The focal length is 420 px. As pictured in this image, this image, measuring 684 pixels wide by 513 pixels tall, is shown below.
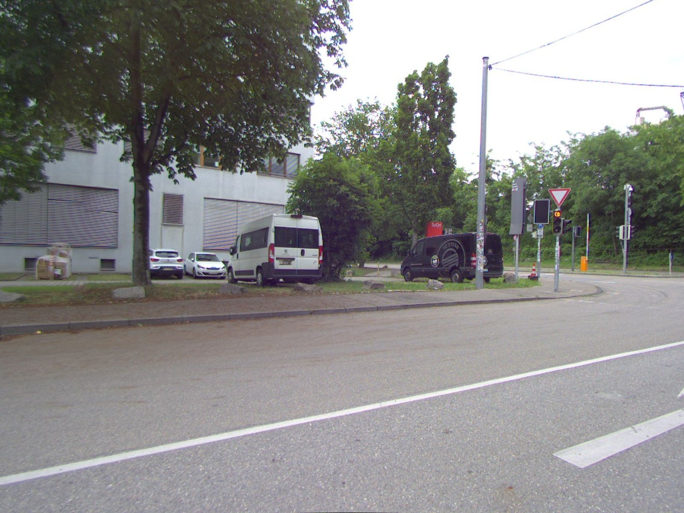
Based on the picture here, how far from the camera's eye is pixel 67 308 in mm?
9202

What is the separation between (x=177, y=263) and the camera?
23017mm

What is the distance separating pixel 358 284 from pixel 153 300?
6791 millimetres

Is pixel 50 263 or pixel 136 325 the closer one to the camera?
pixel 136 325

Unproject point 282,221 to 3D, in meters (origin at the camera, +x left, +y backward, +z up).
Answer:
(2.01, -14.31, 1.14)

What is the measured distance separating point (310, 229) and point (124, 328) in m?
7.82

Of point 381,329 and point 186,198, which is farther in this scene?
point 186,198

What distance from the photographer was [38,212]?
24037 millimetres

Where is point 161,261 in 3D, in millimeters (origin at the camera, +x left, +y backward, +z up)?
(9553, -22575, -263)

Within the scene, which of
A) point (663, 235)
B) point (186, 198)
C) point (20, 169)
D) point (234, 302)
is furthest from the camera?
point (663, 235)

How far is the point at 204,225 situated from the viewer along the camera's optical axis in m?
28.6

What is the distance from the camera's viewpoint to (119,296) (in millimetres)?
10808

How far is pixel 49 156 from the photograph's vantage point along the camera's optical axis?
21153 millimetres

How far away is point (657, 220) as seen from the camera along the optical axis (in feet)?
117

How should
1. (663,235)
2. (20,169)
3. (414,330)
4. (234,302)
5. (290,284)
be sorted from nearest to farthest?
(414,330) → (234,302) → (290,284) → (20,169) → (663,235)

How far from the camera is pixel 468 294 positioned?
545 inches

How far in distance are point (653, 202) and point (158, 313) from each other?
40.4 meters

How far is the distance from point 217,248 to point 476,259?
18.4 m

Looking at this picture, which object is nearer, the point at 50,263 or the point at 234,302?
the point at 234,302

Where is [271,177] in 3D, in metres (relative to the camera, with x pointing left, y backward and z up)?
(5.12, -30.93, 5.56)

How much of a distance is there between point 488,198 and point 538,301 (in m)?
45.1

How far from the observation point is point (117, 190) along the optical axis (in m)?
25.9

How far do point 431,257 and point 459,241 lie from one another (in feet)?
6.55
